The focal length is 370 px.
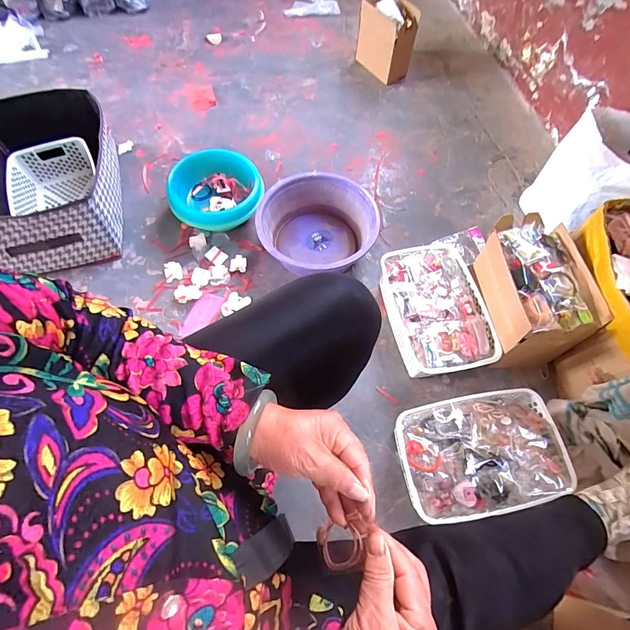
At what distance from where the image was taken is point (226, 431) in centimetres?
30.4

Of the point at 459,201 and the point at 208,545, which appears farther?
the point at 459,201

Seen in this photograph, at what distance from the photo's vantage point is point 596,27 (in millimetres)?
967

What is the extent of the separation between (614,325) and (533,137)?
0.803 metres

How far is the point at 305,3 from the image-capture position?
4.735 ft

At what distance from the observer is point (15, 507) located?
0.149 m

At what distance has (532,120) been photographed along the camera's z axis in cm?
119.3

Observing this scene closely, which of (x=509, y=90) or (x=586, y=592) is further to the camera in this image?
(x=509, y=90)

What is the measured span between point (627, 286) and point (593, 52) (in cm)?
78.4

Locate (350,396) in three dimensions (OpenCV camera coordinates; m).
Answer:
(0.073, 0.168, 0.758)

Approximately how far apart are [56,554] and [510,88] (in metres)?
1.598

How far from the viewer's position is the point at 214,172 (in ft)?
3.247

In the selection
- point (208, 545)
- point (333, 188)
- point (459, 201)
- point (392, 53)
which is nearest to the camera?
point (208, 545)

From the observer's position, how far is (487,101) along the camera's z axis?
48.88 inches

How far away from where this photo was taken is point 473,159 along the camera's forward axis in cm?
112.4

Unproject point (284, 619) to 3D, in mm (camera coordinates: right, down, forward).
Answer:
(-25, 249, 299)

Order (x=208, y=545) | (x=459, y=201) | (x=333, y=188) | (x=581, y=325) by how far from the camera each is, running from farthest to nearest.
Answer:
(x=459, y=201)
(x=333, y=188)
(x=581, y=325)
(x=208, y=545)

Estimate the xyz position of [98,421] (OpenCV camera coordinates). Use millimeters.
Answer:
(-123, 60, 207)

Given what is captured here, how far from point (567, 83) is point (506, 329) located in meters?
0.864

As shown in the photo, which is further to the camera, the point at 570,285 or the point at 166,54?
the point at 166,54

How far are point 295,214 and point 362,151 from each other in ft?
1.037

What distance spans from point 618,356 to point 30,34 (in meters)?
2.376

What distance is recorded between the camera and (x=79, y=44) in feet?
5.124
